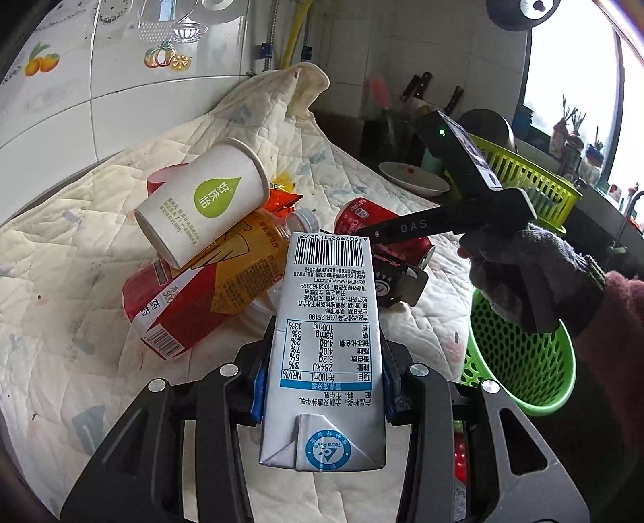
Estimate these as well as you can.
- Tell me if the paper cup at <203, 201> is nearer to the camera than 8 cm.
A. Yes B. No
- B
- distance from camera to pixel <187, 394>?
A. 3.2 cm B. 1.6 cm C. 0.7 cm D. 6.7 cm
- D
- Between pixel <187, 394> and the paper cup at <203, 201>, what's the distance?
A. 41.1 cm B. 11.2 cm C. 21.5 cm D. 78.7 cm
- B
